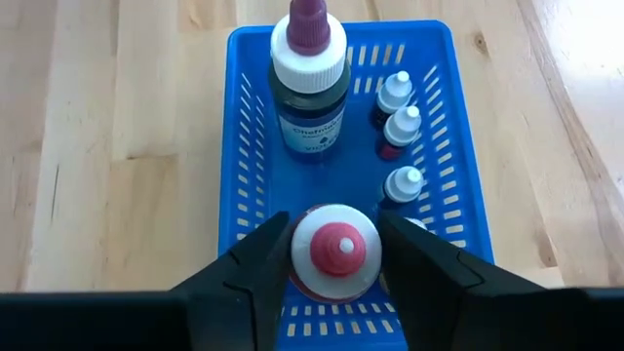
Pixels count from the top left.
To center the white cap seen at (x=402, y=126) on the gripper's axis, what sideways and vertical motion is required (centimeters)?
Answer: 3.6 cm to the right / 2.2 cm up
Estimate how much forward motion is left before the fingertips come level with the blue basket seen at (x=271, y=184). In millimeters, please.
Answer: 85 mm
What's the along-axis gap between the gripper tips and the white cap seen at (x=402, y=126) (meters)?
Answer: 0.065 m
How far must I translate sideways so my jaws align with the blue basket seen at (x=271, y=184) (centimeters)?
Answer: 3.4 cm to the left
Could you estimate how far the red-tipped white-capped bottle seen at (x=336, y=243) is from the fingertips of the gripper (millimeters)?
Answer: 20 mm
